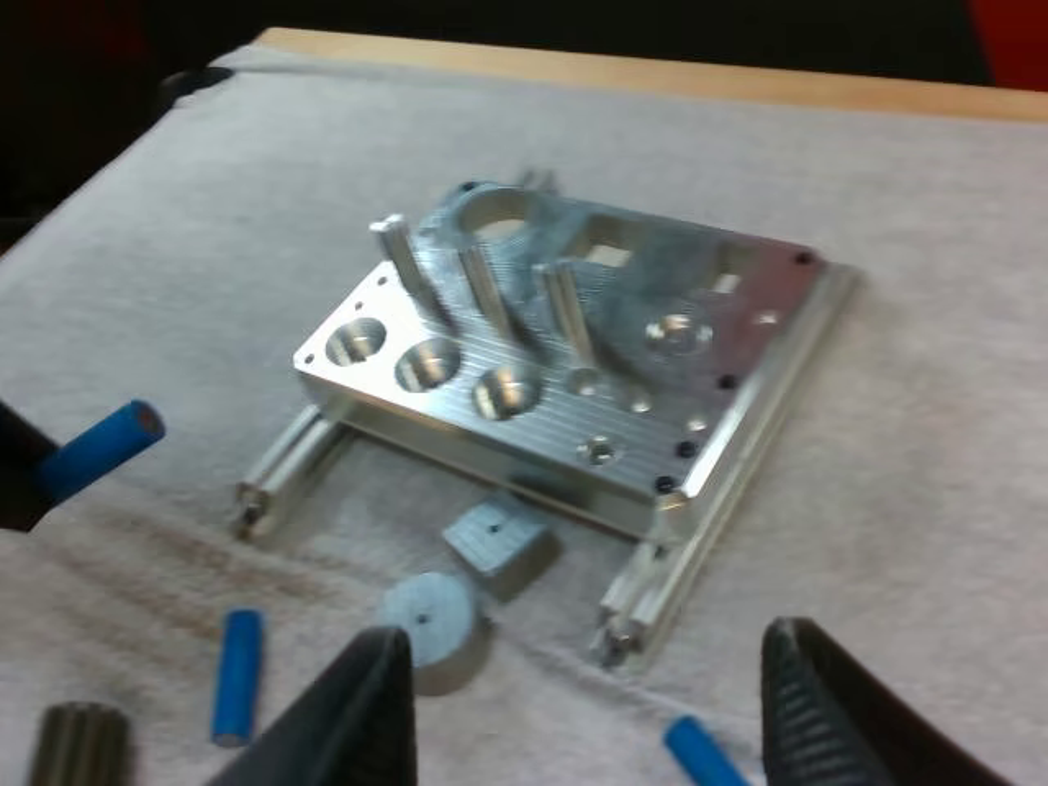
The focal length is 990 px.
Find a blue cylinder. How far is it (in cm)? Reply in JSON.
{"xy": [241, 642], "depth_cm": 49.6}
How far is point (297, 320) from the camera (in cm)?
67.7
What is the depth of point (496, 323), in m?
0.546
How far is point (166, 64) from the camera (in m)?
1.212
